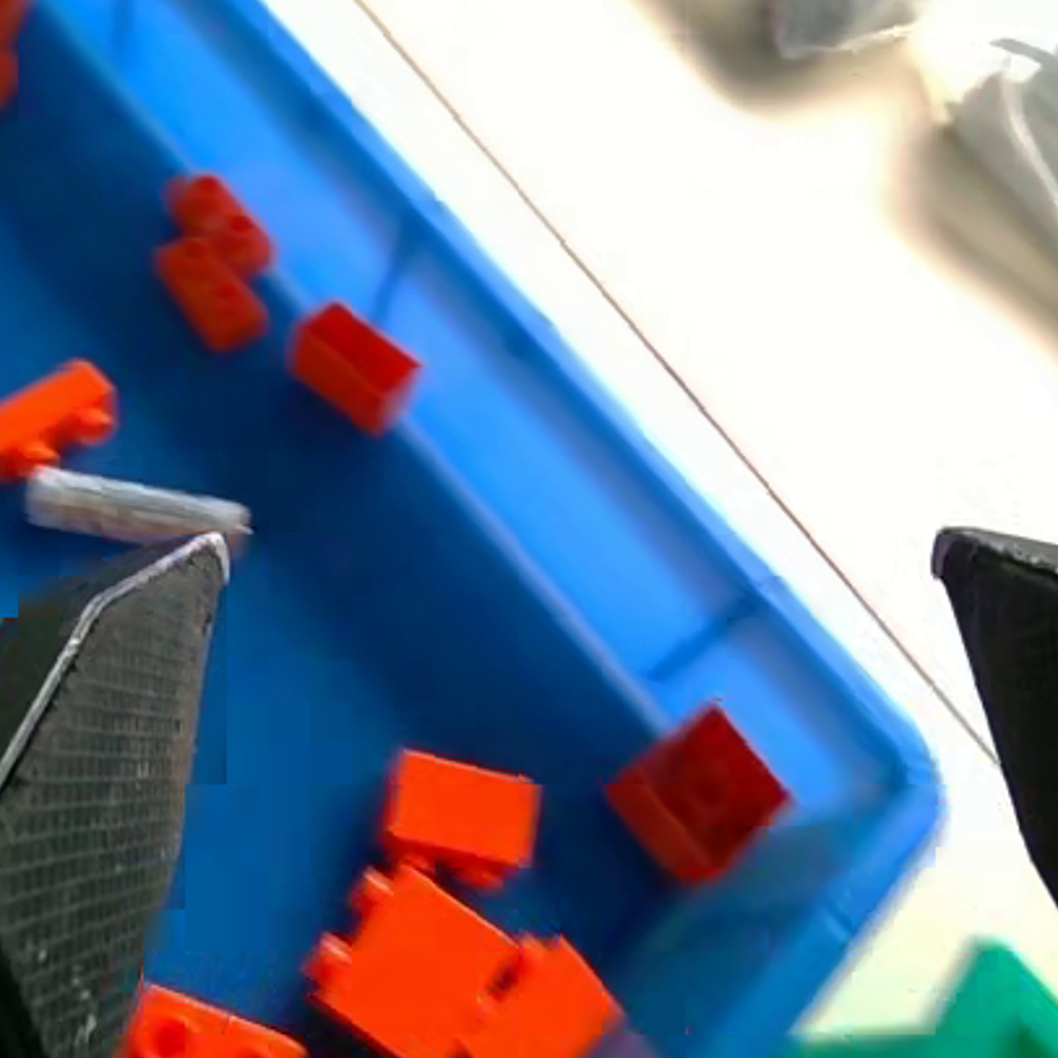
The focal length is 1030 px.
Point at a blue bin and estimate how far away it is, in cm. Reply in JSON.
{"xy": [499, 585], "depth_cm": 26.0}
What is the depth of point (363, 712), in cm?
23.1
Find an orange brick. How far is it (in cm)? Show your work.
Position in the image: (457, 816)
Opposite edges: (390, 805), (531, 840)
Span in the image = √((531 - 390)² + (840 - 805)²) = 145 px
True span ≈ 3.1 cm
Distance = focal length · true span / span in the image = 1030 · 3.1 / 145 = 22.0 cm
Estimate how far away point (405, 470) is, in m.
0.269
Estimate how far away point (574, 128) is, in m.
0.367
